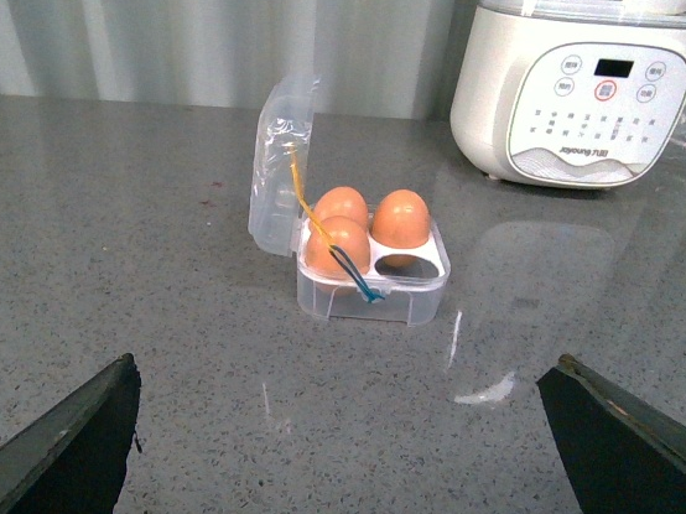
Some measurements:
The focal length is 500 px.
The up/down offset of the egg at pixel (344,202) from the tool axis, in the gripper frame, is 2.5 inches down.
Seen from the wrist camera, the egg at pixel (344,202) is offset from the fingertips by 1.0 inches to the right.
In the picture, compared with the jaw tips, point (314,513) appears lower.
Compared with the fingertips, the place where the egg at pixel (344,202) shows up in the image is higher.
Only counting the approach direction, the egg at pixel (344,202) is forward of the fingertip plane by 9.7 inches.
